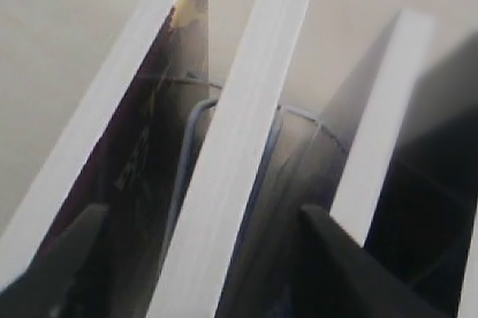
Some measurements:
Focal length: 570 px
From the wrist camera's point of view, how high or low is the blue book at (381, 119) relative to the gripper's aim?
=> Up: 4 millimetres
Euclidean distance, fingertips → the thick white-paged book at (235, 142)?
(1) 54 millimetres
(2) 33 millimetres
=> 1
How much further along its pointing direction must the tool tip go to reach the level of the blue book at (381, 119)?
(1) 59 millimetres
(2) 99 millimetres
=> 1
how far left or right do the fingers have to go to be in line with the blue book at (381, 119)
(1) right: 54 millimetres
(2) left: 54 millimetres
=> 1
